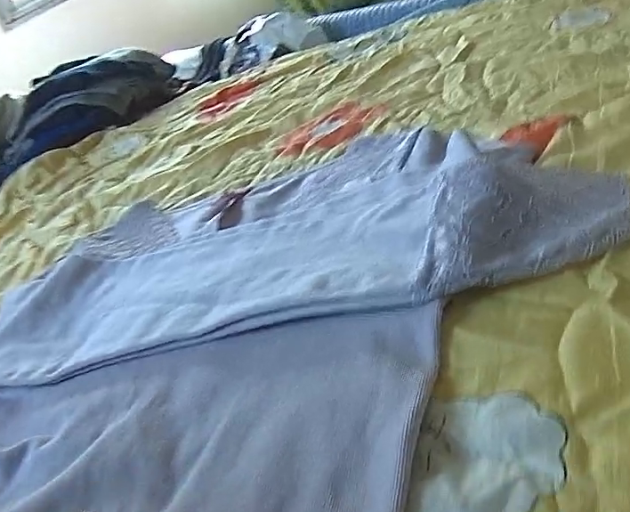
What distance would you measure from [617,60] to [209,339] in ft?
1.185

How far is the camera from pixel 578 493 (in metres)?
0.165

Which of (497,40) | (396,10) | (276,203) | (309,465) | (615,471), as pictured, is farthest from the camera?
(396,10)

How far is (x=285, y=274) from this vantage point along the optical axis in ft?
1.081

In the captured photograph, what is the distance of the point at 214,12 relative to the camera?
257.1 centimetres

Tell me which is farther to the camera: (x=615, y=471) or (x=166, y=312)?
(x=166, y=312)

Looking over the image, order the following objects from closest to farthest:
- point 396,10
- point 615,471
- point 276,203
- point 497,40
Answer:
1. point 615,471
2. point 276,203
3. point 497,40
4. point 396,10

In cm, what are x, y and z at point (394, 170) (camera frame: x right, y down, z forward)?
(4.8, -5.2, 39.8)

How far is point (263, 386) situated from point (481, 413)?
96 mm

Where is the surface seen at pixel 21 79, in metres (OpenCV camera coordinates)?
(-1.063, -0.679, 2.214)

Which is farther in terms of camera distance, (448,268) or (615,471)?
(448,268)

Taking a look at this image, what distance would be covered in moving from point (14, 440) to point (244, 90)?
0.621m

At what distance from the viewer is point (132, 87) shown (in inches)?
39.80

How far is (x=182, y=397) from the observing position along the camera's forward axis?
0.920 feet

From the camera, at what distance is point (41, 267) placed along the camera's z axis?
537mm

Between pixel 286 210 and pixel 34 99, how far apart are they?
2.605 feet

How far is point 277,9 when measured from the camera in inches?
93.88

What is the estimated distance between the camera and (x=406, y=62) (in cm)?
65.8

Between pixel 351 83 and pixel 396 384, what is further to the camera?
pixel 351 83

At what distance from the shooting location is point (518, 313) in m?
0.245

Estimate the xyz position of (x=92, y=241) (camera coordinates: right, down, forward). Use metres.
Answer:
(-0.176, -0.015, 0.509)

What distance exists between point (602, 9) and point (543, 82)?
0.213 metres

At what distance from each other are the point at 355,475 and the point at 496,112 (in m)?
0.314
